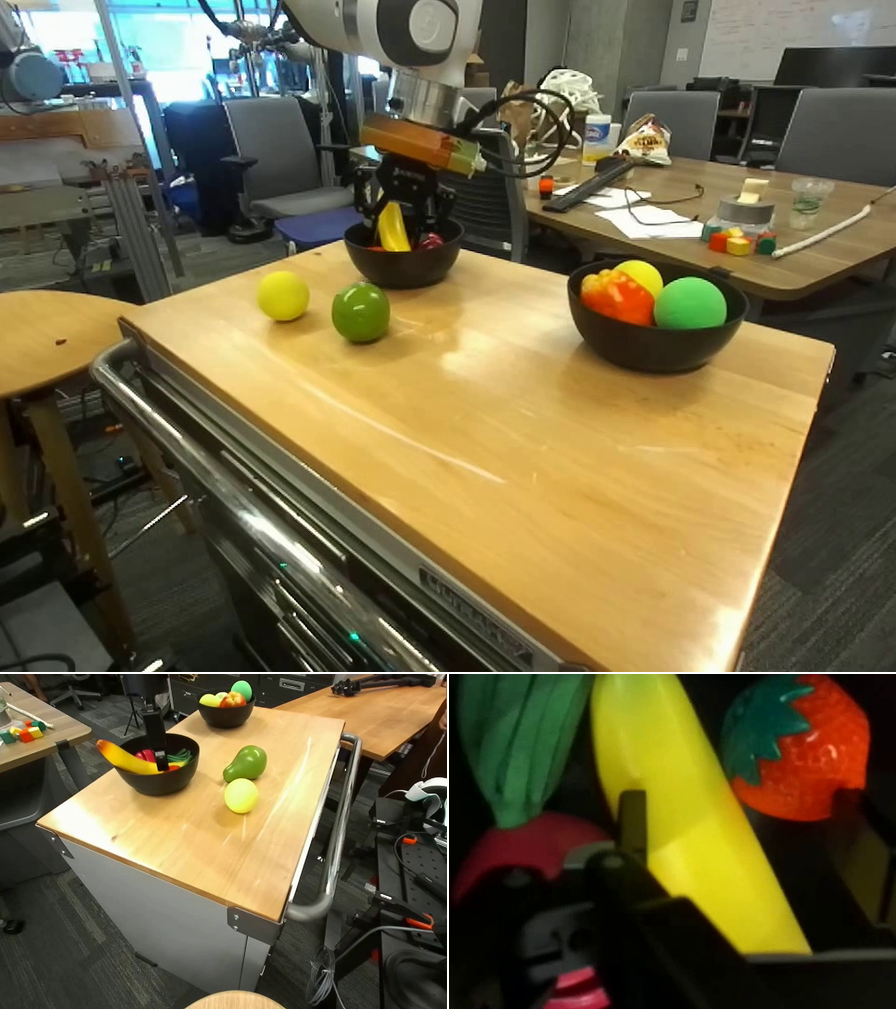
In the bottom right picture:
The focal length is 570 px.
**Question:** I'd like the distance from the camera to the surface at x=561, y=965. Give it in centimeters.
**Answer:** Roughly 11.4 centimeters from the viewpoint.

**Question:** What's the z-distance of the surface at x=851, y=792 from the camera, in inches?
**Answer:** 6.0 inches, roughly.

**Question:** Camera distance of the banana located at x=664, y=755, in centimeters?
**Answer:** It's roughly 14.9 centimeters from the lens.

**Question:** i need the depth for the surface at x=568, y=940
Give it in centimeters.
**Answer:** 11.4 centimeters.

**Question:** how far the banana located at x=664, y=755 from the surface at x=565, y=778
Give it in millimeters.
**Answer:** 38 millimeters or so.

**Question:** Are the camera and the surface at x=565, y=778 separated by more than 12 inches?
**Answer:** no

